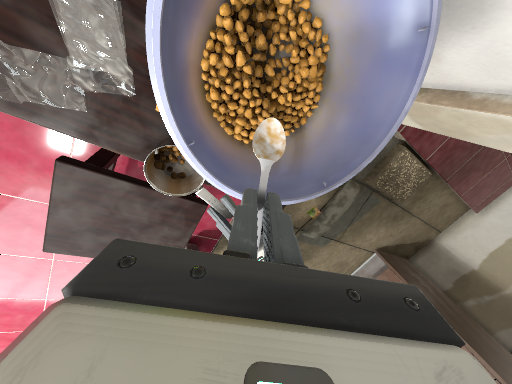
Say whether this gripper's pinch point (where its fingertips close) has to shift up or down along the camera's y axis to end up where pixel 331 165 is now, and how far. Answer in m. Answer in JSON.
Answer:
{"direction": "up", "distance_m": 0.042}

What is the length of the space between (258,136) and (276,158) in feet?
0.088

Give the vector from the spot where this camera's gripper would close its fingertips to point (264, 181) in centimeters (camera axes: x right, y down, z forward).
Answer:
(0.4, -1.6, -0.1)

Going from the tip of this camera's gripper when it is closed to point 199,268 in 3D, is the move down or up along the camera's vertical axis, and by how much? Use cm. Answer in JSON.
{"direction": "down", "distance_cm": 1.6}

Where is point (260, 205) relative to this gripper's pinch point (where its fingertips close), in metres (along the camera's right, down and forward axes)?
(0.000, 0.004, -0.004)

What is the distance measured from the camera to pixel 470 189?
1.191m

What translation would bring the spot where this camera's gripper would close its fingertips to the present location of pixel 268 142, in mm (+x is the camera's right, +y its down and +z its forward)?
(8, -54, 20)

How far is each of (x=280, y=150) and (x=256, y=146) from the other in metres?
0.022

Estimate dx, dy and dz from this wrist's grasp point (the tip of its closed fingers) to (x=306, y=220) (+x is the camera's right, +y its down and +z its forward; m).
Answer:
(0.277, 0.151, 0.865)

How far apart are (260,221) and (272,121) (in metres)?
0.093

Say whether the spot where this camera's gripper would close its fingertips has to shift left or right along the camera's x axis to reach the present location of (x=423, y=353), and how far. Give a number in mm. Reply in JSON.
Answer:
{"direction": "right", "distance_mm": 40}

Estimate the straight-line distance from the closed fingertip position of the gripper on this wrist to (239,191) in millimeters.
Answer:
53

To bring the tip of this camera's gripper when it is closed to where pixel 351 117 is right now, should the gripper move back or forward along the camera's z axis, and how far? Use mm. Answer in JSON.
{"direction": "forward", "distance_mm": 90}

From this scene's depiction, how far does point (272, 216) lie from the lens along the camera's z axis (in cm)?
11.7

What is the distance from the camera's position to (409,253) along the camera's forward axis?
5.279 ft

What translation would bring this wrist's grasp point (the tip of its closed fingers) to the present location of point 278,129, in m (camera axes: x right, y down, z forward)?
(0.018, -0.066, 0.019)

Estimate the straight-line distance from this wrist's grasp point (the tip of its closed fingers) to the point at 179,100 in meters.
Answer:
0.110

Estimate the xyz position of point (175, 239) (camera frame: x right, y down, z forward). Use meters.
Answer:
(-0.215, 0.127, 0.491)

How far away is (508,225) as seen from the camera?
127.4cm

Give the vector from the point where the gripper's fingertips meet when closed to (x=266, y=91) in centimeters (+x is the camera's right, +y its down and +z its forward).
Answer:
(1.2, -15.4, 11.5)
